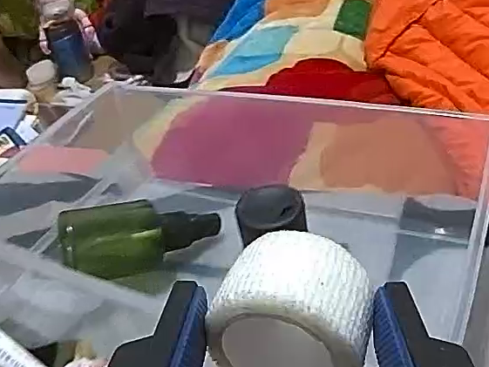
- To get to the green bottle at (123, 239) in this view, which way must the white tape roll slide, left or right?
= left
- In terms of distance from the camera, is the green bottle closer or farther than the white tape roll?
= farther
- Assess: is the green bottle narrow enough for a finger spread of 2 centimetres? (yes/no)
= No.
